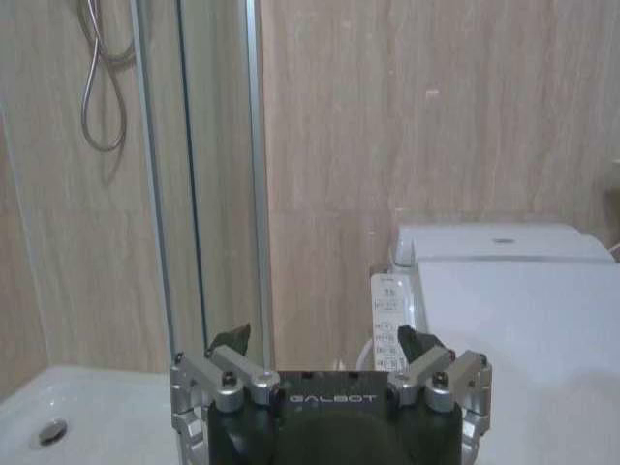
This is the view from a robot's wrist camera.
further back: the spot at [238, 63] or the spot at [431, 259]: spot at [238, 63]
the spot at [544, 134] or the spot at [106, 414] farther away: spot at [106, 414]
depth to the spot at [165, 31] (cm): 85.8
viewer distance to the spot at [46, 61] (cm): 98.4
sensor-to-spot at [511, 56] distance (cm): 81.6
